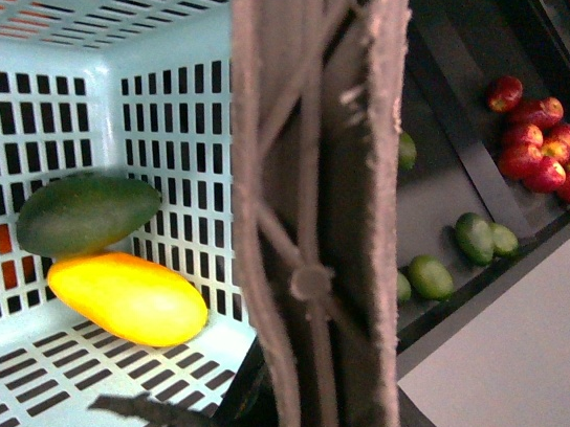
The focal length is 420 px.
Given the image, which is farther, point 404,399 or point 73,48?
point 73,48

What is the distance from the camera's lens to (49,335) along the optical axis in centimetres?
29.1

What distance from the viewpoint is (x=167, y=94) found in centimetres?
27.9

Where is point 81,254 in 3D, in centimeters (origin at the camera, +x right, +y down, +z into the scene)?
(-14.0, 2.8, 28.0)

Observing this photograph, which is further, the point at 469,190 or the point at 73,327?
the point at 469,190

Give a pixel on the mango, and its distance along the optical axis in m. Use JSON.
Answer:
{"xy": [128, 297], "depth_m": 0.272}

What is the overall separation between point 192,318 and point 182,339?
0.01 metres

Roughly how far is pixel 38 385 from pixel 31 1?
0.22 metres

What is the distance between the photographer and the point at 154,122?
0.983 ft

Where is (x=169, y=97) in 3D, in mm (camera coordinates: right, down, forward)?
(-78, -78, 281)

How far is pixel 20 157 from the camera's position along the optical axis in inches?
11.05

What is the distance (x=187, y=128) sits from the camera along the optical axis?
0.918 ft

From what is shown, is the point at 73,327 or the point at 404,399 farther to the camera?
the point at 73,327

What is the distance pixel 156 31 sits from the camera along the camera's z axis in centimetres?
26.3

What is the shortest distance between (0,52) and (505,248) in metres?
0.76

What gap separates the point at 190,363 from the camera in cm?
26.6

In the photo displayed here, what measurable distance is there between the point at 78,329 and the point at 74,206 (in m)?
0.10

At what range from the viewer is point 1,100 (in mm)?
270
